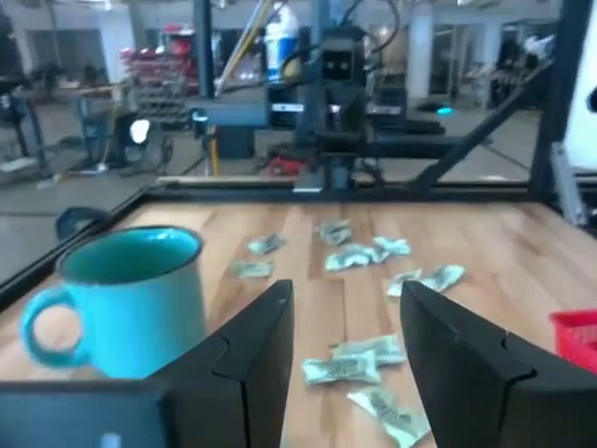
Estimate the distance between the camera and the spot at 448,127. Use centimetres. approx. 102.9 centimeters
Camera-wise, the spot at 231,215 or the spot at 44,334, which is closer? the spot at 44,334
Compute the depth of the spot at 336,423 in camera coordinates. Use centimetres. approx. 28.5 centimeters
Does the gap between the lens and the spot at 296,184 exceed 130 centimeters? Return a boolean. false
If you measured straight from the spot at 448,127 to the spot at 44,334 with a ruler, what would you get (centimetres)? approx. 96.9 centimeters
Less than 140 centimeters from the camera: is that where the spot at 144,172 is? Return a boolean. false
